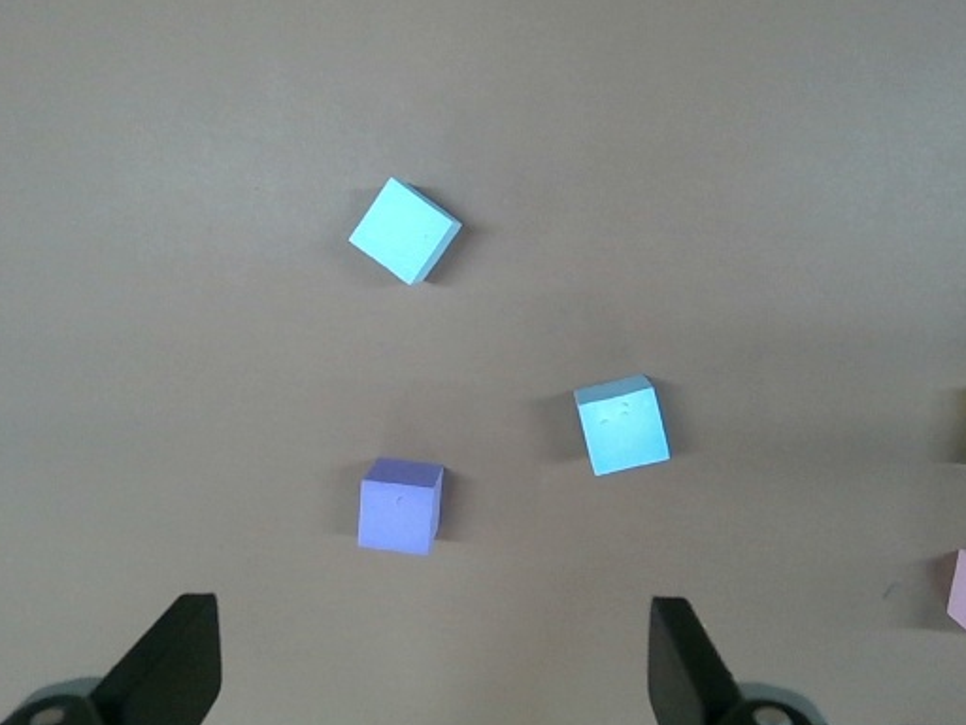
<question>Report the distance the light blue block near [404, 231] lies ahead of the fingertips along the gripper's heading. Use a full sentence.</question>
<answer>Along the gripper's pointing direction, the light blue block near [404, 231] lies ahead of the fingertips by 41.1 cm.</answer>
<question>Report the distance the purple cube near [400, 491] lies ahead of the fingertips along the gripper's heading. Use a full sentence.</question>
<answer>Along the gripper's pointing direction, the purple cube near [400, 491] lies ahead of the fingertips by 42.9 cm.</answer>
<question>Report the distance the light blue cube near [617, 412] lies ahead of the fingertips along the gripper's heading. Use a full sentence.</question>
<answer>Along the gripper's pointing direction, the light blue cube near [617, 412] lies ahead of the fingertips by 40.8 cm.</answer>
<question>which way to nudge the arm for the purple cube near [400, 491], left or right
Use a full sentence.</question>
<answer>To center on the purple cube near [400, 491], the arm must translate left.</answer>
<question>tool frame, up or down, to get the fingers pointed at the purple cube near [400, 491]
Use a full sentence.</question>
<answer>In the gripper frame, pointing straight at the purple cube near [400, 491] requires the gripper to move down.</answer>
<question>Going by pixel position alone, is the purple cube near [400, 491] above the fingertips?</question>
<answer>Yes.</answer>
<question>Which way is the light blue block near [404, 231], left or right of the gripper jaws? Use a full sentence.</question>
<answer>With respect to the fingers, the light blue block near [404, 231] is located on the left.</answer>
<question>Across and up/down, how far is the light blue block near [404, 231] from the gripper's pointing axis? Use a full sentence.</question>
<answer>Aligning the claw with the light blue block near [404, 231] in the tool frame takes 4.8 cm left and 12.8 cm up.</answer>
